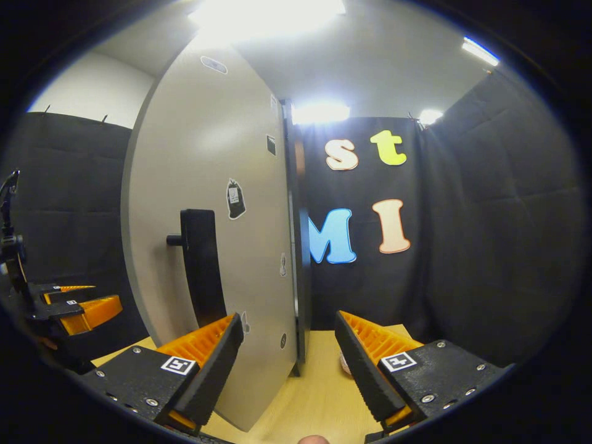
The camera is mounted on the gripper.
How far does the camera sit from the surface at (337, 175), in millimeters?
1016 mm, roughly.
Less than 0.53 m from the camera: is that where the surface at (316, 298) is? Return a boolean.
false
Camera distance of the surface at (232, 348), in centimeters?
That's 10.5 cm.
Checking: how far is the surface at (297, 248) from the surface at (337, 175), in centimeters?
74.0 cm
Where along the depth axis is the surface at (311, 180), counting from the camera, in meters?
1.037 m.
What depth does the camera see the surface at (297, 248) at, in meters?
0.397 m.
